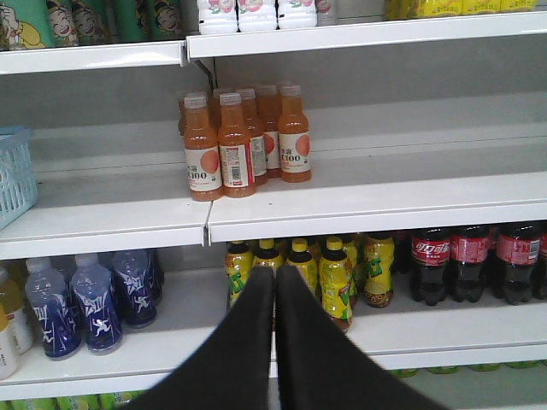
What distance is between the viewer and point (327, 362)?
72 millimetres

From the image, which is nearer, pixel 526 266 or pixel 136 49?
pixel 136 49

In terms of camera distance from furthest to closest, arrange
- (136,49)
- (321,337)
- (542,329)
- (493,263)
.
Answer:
(493,263), (542,329), (136,49), (321,337)

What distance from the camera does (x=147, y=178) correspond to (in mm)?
972

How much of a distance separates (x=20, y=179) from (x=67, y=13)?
315mm

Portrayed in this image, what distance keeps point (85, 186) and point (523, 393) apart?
3.704 feet

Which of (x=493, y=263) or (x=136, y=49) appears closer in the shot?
(x=136, y=49)

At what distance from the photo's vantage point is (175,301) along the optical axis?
1.02 m

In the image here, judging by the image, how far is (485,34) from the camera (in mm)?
603

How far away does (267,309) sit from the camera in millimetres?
91

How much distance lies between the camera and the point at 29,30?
2.072ft

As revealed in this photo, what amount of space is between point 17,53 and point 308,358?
67.8 centimetres

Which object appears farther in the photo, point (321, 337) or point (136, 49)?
point (136, 49)

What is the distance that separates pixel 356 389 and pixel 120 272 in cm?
90.4

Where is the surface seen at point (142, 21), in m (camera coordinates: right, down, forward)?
(-0.261, -0.350, 0.864)

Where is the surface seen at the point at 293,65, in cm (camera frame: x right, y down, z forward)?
(5.2, -29.4, 96.7)

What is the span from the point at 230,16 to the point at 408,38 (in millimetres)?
281

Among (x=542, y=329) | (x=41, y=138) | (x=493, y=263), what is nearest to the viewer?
(x=542, y=329)

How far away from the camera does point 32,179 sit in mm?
840

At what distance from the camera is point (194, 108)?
769 millimetres

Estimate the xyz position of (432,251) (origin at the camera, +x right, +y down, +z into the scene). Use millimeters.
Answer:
(340, 122, 894)

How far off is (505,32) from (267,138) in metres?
0.46

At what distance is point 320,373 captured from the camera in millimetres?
68
